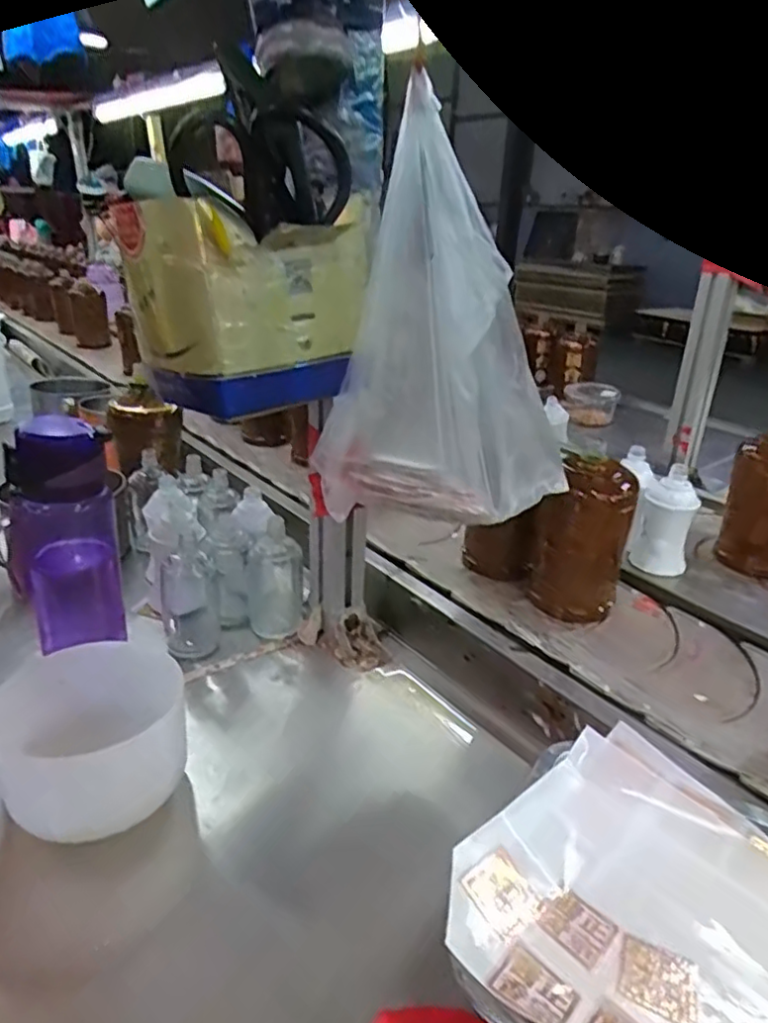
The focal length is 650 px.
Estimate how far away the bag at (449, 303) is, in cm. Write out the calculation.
Endpoints: (413, 70), (530, 509)
Physical size ≈ 34.0 cm
Size in the image = √((530 − 413)² + (509 − 70)²) = 454 px
Distance from the camera = focal length × physical size ÷ size in the image = 650 × 34.0 ÷ 454 = 48.7 cm
